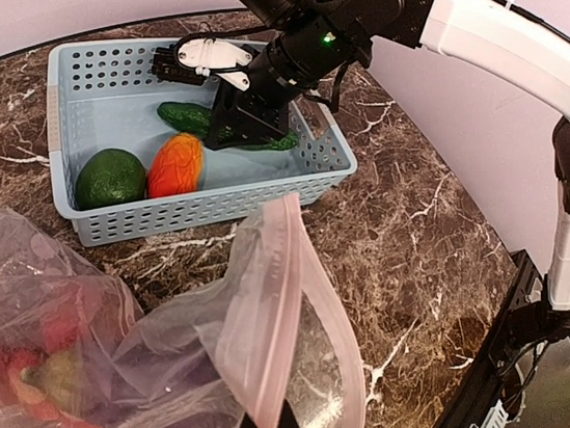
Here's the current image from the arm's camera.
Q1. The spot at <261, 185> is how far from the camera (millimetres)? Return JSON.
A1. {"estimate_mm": 316}

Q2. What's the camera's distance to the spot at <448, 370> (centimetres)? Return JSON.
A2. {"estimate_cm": 40.8}

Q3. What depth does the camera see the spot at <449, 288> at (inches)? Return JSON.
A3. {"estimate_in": 18.8}

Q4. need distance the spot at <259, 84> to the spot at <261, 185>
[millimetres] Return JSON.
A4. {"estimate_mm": 96}

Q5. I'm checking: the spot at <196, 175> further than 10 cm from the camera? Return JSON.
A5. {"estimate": true}

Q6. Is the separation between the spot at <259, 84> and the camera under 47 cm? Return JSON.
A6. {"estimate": true}

